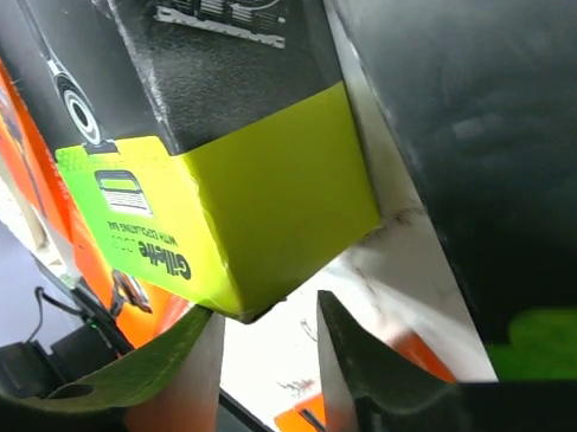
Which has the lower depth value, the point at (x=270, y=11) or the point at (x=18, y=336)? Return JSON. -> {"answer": "point at (x=270, y=11)"}
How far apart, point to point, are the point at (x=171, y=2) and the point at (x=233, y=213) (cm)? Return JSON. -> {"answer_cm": 4.3}
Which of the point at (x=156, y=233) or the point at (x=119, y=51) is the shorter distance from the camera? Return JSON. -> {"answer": "point at (x=119, y=51)"}
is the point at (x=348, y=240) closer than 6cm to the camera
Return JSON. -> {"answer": false}
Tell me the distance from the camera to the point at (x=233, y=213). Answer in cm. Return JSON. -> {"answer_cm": 10.1}
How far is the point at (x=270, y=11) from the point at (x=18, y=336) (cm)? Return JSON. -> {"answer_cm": 82.2}
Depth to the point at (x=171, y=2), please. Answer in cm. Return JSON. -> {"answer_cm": 9.0}
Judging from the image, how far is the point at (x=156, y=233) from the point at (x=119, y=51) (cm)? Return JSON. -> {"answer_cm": 4.9}
